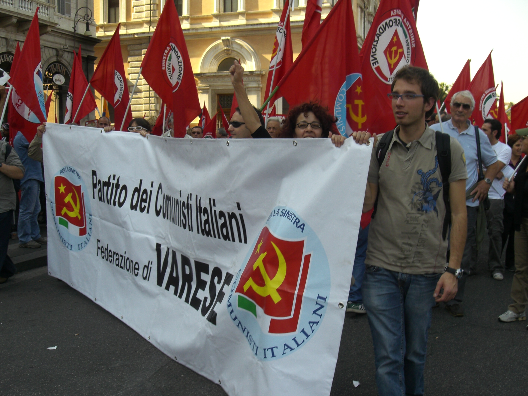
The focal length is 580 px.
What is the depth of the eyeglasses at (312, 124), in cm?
313.0
